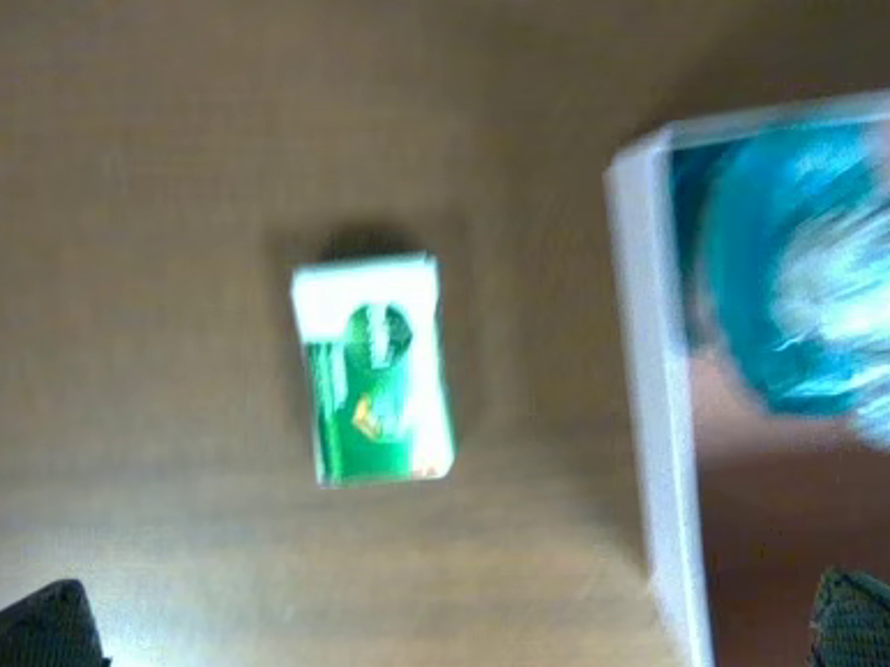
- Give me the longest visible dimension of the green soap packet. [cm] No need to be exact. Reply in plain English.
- Best guess, 9 cm.
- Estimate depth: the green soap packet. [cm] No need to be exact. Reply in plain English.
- The depth is 30 cm.
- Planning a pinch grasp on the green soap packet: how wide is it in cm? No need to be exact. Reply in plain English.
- Something like 5 cm.
